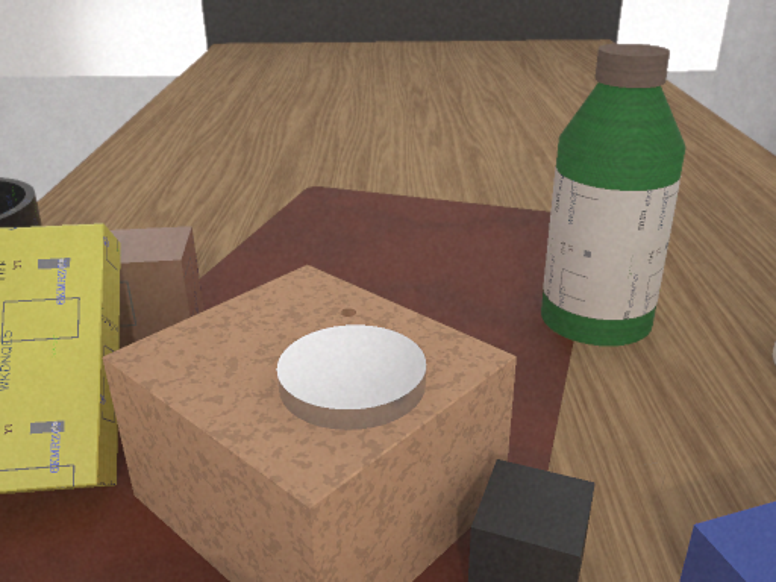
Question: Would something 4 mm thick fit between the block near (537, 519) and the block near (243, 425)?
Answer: Yep.

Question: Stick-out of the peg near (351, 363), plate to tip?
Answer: 7 mm.

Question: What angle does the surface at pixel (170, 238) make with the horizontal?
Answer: 0 deg.

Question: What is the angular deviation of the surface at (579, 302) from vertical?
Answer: 0 deg.

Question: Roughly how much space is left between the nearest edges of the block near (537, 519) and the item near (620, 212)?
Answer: 132 mm.

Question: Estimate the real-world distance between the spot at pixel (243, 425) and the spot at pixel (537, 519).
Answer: 91 mm.

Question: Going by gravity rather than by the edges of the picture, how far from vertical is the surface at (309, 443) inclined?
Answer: 90 deg.

